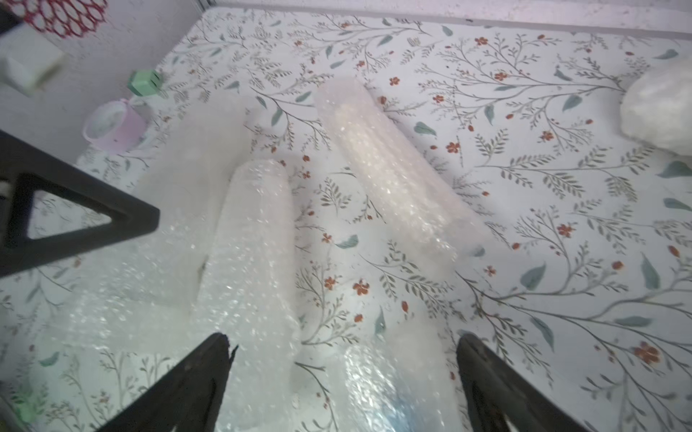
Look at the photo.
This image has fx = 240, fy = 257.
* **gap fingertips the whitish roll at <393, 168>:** 0.18 m
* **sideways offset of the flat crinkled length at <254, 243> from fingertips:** 0.08 m left
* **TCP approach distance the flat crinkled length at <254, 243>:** 0.13 m
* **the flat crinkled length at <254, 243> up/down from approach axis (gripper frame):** 0.04 m down
